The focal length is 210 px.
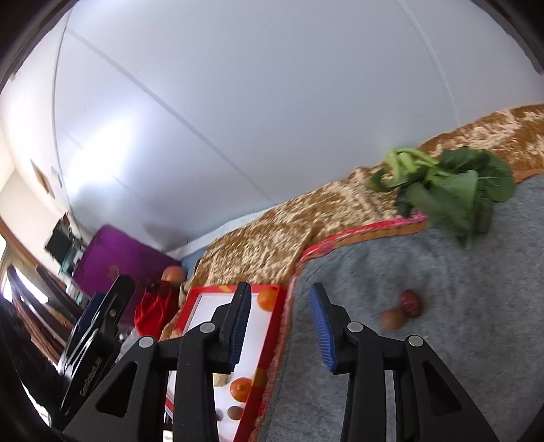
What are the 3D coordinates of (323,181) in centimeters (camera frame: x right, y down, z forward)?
(9.4, -7.4, 37.3)

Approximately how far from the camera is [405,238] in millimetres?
196

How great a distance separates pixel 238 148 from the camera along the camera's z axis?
0.362 meters

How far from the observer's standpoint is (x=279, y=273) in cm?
31.3

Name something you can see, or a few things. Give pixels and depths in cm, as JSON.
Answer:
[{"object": "dark red fruit", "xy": [411, 303], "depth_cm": 15.1}, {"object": "brown round fruit", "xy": [393, 318], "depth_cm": 15.2}]

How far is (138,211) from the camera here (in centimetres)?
66.0

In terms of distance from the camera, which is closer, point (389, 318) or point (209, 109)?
point (389, 318)

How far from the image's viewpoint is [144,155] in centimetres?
42.5

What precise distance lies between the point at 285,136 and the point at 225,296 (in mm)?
306

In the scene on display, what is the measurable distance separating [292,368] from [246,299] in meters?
0.168

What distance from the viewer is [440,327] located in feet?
0.407

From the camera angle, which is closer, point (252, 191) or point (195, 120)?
point (195, 120)

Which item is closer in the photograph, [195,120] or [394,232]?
[394,232]

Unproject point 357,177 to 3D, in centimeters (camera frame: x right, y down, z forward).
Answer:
(14.2, -7.4, 32.3)

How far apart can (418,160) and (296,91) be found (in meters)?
0.192

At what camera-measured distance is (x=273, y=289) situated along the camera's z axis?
0.907ft

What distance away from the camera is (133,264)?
523 mm

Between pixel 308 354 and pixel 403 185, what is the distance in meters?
0.205
